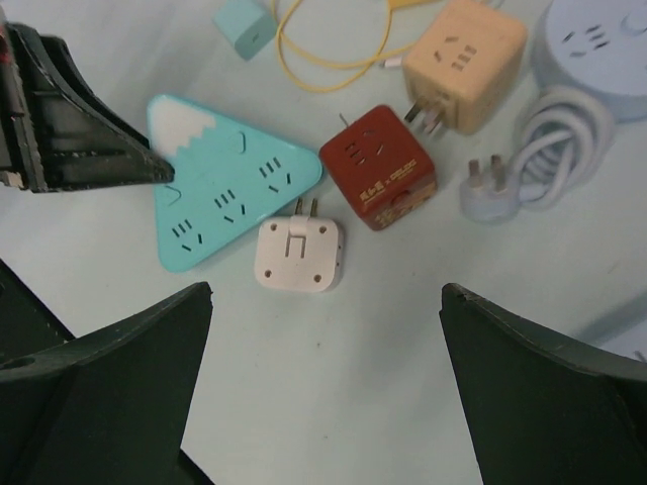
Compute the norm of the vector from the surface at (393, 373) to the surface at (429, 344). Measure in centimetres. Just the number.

3.2

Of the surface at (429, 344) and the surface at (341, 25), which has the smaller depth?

surface at (429, 344)

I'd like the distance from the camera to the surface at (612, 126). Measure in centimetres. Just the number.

21.7

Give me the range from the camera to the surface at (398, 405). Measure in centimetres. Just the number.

27.0

